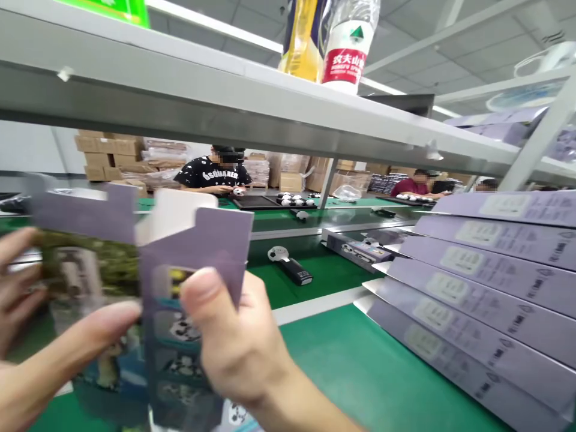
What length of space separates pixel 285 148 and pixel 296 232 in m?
0.74

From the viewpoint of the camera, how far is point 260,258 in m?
0.59

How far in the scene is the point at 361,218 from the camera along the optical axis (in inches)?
66.00

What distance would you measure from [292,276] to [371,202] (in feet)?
6.03

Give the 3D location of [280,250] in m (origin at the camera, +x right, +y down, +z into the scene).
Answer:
(-0.025, 0.141, 0.577)

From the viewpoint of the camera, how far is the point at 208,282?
0.09 meters

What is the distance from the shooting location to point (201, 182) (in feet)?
4.29

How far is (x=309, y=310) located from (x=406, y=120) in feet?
1.64

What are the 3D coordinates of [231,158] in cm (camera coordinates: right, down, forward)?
(-37.7, -50.8, 121.4)

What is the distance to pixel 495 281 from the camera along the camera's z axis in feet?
0.94

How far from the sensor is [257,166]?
5554mm

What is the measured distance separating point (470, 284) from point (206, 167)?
4.666ft

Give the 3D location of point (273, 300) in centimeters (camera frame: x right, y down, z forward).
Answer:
(-3.2, 24.7, 42.0)

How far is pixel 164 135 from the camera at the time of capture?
97.0 centimetres

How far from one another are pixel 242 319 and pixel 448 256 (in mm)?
387

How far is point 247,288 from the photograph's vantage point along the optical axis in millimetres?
130

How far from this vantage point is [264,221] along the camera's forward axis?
1.07m
